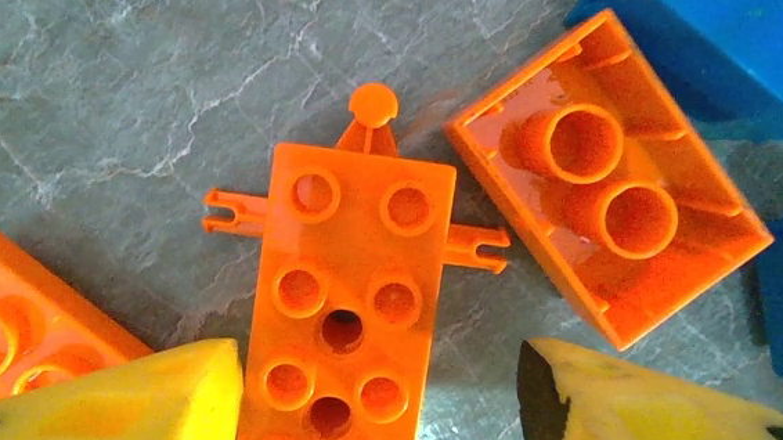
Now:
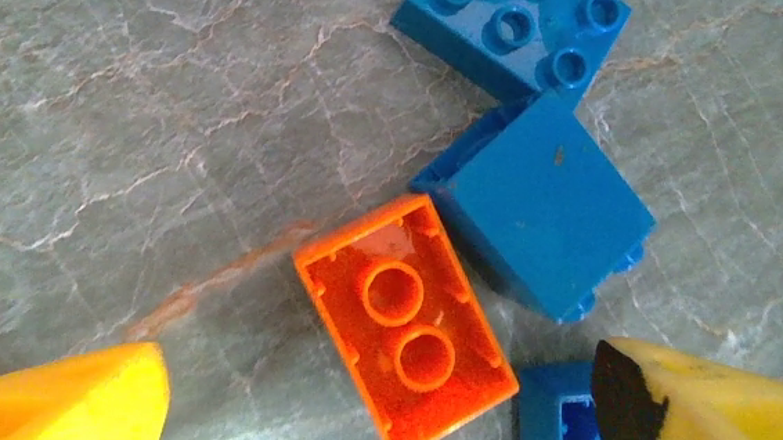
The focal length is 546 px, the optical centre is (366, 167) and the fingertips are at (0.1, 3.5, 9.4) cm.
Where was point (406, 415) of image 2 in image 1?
[624, 291]
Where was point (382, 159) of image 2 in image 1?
out of view
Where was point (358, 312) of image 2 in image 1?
[541, 174]
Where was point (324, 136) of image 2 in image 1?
out of view
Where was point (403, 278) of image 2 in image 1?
[591, 123]
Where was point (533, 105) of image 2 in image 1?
out of view
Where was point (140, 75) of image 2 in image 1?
out of view
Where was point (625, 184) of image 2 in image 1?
out of view
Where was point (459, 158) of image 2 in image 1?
out of view
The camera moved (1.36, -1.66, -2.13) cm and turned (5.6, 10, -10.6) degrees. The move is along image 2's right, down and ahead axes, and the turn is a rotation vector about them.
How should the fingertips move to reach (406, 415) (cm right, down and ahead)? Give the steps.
Same point in image 1: (624, 291)
Lens distortion: small
Without the rotation = (624, 291) rotated by (-5.6, -10, 10.6) degrees = (491, 375)
Disparity in x = 491 - 406 = 85 px
Pixels from centre = 491 - 366 = 125 px
Depth = (focal length · move right - pixels from centre · move ahead) / disparity = (546 · 1.36 - 125 · (-2.13)) / 85 = (742.56 - (-266.25)) / 85 = 1008.81 / 85 = 11.9 cm
Right of the camera = (x - centre x) · depth / focal length = (406 - 366) · 11.9 / 546 = 0.9 cm
Down from the camera = (y - centre y) · depth / focal length = (415 - 167) · 11.9 / 546 = 5.4 cm
Offset = (right, down, depth) - fingertips = (0.9, 5.4, 11.9) - (0.1, 3.5, 9.4) = (0.8, 1.9, 2.5) cm
Between the fingers? no
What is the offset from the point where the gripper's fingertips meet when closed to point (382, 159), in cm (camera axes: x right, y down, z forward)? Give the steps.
Same point in image 1: out of view, so can't triangulate
Estimated depth ≈ 13.9 cm
Right of the camera = (x - centre x) · depth / focal length = (382 - 366) · 13.9 / 546 = 0.4 cm
Down from the camera = (y - centre y) · depth / focal length = (159 - 167) · 13.9 / 546 = -0.2 cm
Offset = (right, down, depth) - fingertips = (0.4, -0.2, 13.9) - (0.1, 3.5, 9.4) = (0.3, -3.7, 4.5) cm
Between the fingers? no
